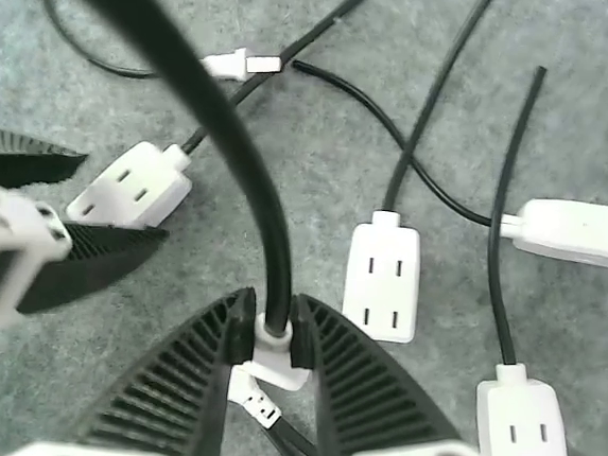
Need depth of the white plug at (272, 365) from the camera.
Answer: Approx. 0.128 m.
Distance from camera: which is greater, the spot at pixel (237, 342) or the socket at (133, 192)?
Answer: The socket at (133, 192).
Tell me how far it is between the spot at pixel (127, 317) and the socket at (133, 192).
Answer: Approx. 0.063 m.
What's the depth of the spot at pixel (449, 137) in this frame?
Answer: Approx. 0.232 m.
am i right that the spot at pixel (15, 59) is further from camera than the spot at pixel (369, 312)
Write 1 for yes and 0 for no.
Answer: 1
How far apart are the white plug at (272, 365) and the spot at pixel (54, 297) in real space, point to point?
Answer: Approx. 0.081 m.
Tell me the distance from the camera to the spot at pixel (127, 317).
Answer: Approx. 0.232 m.
